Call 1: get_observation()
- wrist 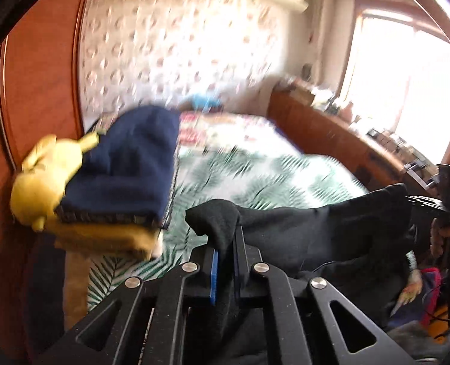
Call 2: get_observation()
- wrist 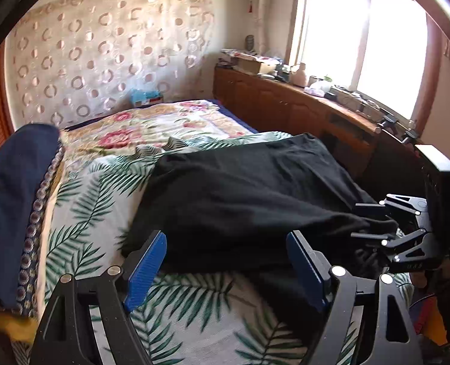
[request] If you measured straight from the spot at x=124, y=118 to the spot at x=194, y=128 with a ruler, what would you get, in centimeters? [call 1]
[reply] 97.1 cm
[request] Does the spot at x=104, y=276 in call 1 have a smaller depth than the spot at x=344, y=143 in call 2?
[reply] yes
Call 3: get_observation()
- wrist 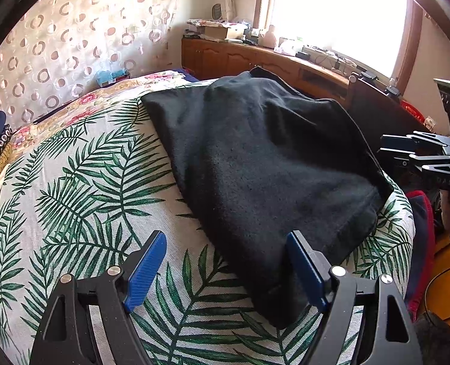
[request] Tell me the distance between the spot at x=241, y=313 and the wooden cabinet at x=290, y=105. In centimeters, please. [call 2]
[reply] 144.1 cm
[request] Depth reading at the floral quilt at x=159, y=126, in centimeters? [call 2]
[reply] 99.7 cm
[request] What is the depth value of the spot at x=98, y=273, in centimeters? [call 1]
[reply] 18.0 cm
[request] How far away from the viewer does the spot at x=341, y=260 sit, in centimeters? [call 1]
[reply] 17.1 cm
